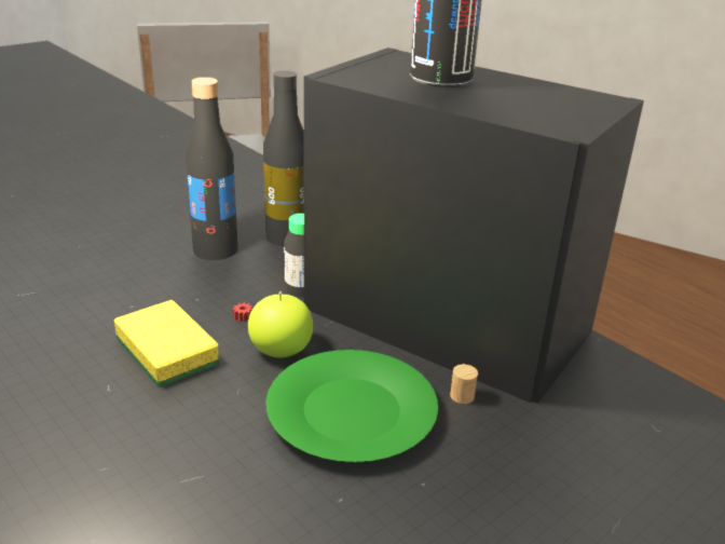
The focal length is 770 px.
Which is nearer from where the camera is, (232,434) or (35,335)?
(232,434)

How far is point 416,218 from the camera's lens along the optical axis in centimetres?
77.3

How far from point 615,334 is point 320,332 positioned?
1886 mm

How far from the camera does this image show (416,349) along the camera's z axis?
33.27 inches

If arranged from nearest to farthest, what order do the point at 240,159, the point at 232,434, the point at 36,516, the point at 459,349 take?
the point at 36,516 < the point at 232,434 < the point at 459,349 < the point at 240,159

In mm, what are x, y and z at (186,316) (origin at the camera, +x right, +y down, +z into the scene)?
(-195, 50, 851)

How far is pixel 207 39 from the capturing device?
251.0cm

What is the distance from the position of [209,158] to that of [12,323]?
0.297 meters

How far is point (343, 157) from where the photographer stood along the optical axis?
0.795m

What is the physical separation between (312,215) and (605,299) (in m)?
2.096

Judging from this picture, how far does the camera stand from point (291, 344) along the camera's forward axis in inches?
31.77

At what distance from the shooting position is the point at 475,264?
0.755 metres

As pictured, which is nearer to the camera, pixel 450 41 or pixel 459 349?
pixel 450 41

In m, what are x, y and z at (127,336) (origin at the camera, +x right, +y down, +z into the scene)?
(-0.249, 0.068, 0.818)

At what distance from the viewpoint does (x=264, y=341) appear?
804mm

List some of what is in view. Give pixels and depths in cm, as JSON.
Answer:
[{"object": "bottle", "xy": [283, 160], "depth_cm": 99.5}, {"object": "plate", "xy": [352, 405], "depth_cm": 76.6}, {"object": "cylinder", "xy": [464, 383], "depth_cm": 76.8}]

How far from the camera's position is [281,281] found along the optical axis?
977 mm

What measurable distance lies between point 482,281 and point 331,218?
186 mm
